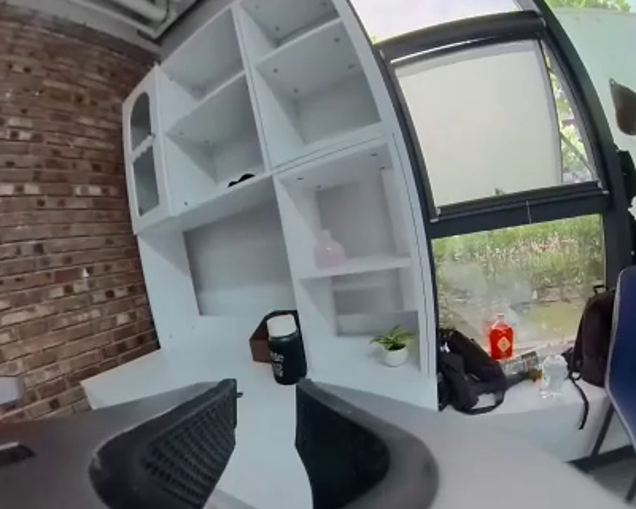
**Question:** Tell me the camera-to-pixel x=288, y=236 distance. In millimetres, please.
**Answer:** 556 millimeters

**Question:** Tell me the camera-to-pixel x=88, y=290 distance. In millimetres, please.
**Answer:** 666 millimeters

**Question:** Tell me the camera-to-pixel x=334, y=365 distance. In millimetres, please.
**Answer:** 571 millimeters

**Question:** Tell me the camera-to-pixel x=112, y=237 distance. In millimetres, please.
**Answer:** 792 millimeters

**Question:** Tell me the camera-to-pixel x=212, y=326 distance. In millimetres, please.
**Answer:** 977 millimeters

